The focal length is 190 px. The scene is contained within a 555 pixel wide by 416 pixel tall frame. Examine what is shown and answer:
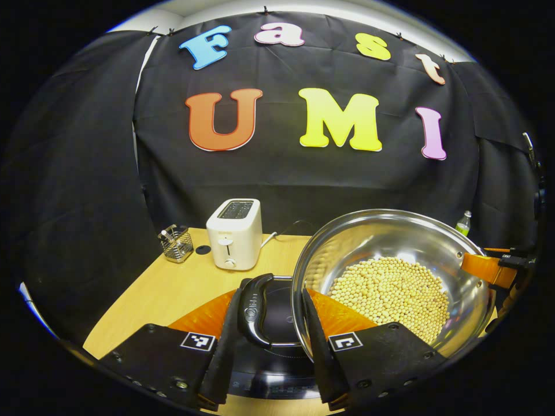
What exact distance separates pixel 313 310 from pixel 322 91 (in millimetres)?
776

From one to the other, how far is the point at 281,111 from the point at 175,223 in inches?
27.62

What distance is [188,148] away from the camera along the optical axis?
0.638m

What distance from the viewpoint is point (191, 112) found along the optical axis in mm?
593

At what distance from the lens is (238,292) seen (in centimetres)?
12.3

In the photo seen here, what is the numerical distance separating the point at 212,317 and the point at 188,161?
71.0cm

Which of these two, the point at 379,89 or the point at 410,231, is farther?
the point at 379,89

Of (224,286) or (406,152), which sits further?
(406,152)

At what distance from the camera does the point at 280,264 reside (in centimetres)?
50.1

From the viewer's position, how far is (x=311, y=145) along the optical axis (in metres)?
0.660

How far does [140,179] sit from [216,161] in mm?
362

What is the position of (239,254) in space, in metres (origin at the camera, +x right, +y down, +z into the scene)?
(-0.096, 0.132, 0.440)

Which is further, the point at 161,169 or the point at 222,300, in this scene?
the point at 161,169

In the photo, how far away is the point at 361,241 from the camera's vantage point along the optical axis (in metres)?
0.224

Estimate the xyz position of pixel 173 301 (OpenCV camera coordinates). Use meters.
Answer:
(-0.240, 0.246, 0.325)

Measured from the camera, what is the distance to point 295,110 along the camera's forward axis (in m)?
0.611

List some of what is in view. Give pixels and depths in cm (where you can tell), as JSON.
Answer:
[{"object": "toaster", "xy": [234, 233], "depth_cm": 41.5}, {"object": "black induction cooktop", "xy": [280, 367]}, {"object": "steel pot", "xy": [395, 272], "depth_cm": 19.8}, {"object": "wooden table", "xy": [163, 289], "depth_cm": 35.6}]

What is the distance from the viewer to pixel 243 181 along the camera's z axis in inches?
27.36
